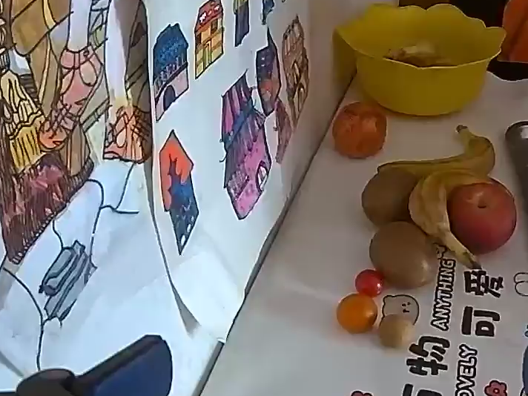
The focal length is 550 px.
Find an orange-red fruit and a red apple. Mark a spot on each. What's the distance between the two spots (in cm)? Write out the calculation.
Orange-red fruit: at (360, 129), depth ~ 60.9 cm
Red apple: at (482, 214), depth ~ 48.8 cm
Offset in the image plane ~ 14.3 cm
Depth offset = 60.9 - 48.8 = 12.1 cm
Distance = sqrt(offset in the image plane**2 + depth offset**2) = sqrt(14.3**2 + 12.1**2) = 18.7 cm
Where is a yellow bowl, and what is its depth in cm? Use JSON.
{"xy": [423, 61], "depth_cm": 64.5}
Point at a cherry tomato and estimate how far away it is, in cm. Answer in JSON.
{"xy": [368, 283], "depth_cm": 46.8}
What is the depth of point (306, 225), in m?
0.553
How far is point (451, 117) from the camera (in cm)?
71.0
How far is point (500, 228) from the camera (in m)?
0.488
